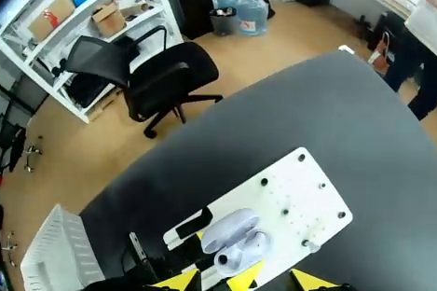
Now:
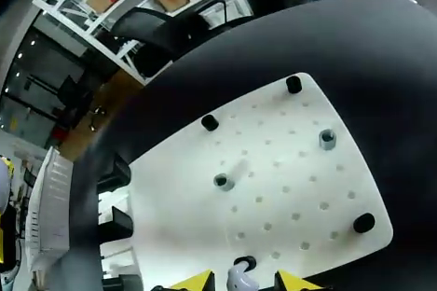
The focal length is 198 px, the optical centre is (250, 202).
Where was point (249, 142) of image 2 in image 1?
[288, 190]
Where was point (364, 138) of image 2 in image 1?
[333, 180]
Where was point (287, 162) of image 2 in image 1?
[308, 198]
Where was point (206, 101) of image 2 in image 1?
[246, 164]
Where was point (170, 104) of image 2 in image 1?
[213, 164]
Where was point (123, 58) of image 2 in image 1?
[58, 90]
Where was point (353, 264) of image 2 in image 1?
[341, 231]
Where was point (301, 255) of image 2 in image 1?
[323, 232]
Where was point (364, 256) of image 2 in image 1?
[344, 226]
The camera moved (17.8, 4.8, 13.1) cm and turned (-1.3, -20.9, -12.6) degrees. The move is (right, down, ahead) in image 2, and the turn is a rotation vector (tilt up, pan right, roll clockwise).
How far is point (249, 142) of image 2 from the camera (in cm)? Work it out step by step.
Match in image 1: (288, 190)
Lens distortion: small
Without the rotation = (288, 190) rotated by (1.3, 20.9, 12.6) degrees = (375, 202)
Parallax in x = 375 - 249 = 126 px
Pixels from centre = 375 - 250 = 125 px
Depth = (focal length * move right - pixels from centre * move ahead) / parallax = (198 * 17.8 - 125 * 13.1) / 126 = (3524.4 - 1637.5) / 126 = 1886.9 / 126 = 15.0 cm
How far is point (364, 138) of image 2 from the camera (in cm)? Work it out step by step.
Match in image 1: (333, 180)
Lens distortion: too large to triangulate
Estimated depth ≈ 12.6 cm
